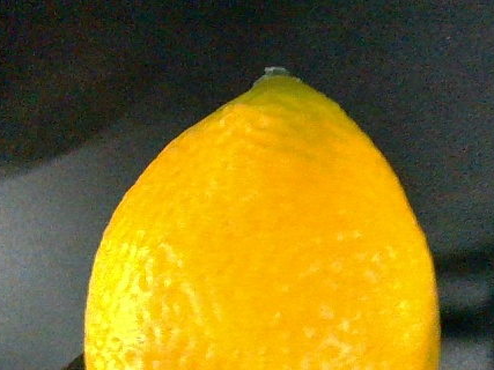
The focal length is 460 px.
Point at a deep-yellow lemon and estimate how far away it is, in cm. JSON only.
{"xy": [265, 311], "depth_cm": 6.3}
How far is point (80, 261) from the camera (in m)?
0.13
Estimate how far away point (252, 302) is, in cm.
6.3
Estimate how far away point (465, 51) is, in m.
0.10
